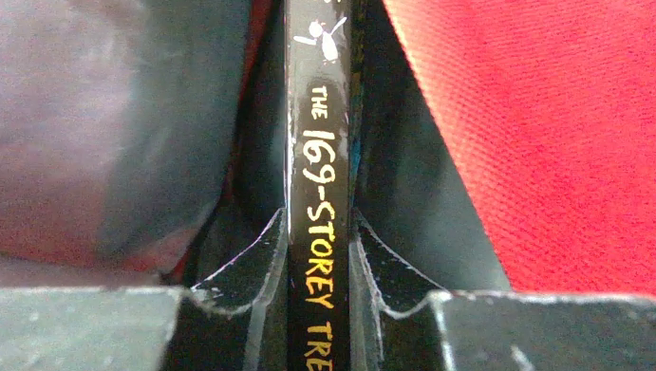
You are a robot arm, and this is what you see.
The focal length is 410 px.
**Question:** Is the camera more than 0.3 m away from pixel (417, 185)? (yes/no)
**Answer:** No.

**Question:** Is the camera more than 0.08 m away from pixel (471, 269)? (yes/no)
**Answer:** Yes.

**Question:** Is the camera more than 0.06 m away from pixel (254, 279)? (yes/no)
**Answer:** Yes.

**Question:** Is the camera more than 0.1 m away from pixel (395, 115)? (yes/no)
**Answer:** Yes.

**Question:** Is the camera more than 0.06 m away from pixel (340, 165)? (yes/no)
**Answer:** Yes.

